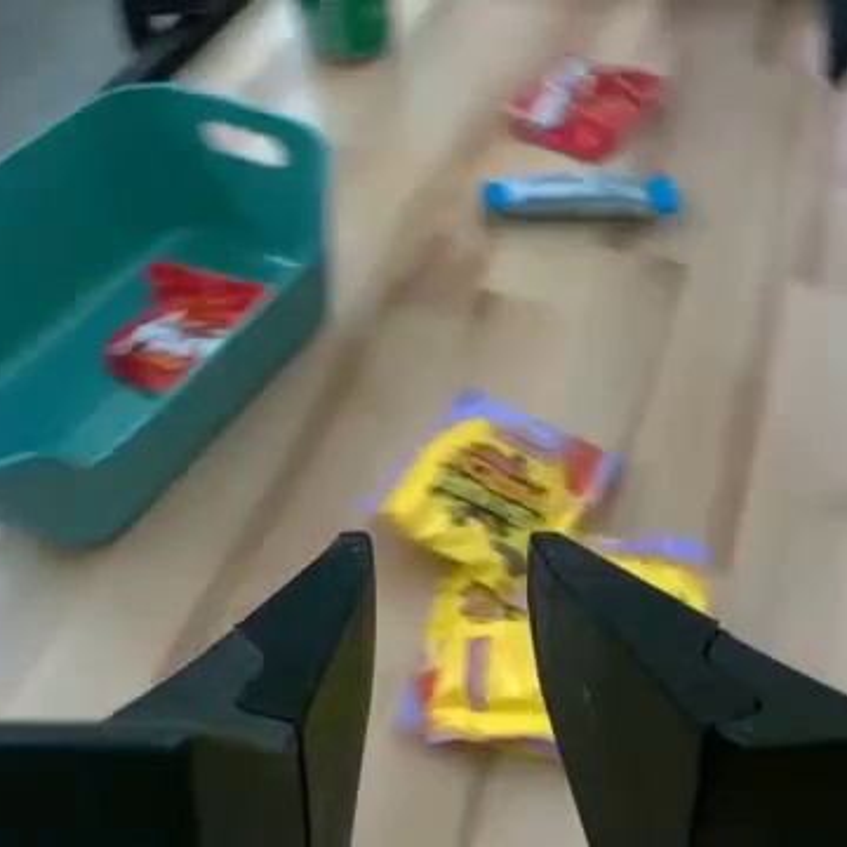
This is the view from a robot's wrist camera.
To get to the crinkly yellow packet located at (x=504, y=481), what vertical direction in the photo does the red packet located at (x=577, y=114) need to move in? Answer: Down.
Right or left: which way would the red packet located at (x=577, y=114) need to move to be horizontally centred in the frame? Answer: Left.
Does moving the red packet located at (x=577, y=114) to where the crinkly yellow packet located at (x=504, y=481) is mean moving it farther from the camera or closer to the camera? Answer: Closer.
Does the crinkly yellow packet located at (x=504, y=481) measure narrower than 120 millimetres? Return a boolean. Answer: True
